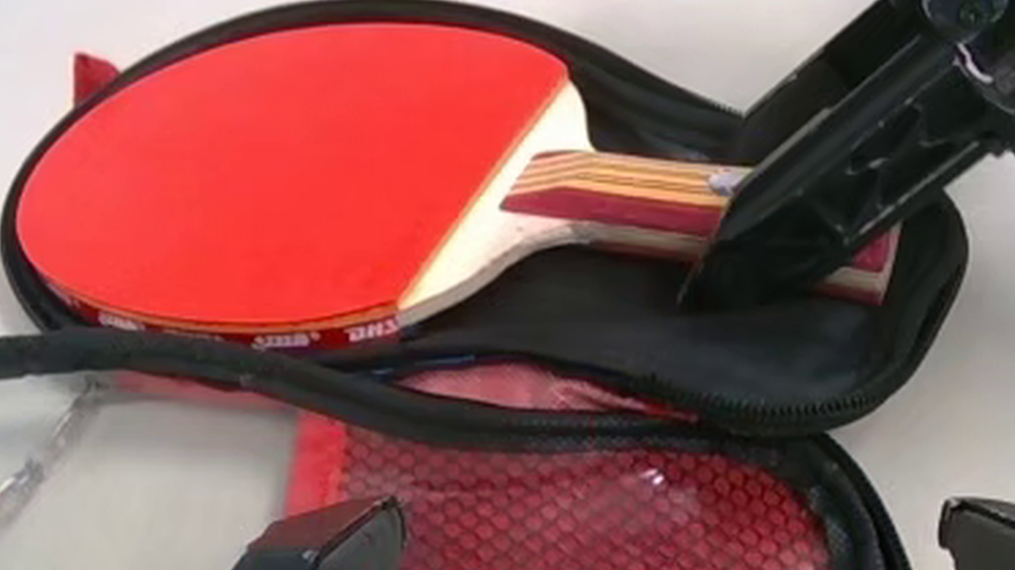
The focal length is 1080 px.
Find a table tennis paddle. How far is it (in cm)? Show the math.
Position in the image: (301, 189)
Opposite edges: (19, 241), (588, 137)
Size in the image = sqrt((588 - 19)^2 + (241 - 137)^2) = 578 px
True size: about 14.9 cm
Depth = focal length * true size / size in the image = 1080 * 14.9 / 578 = 27.8 cm
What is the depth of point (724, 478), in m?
0.213
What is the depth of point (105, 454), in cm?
23.5
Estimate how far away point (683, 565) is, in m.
0.203
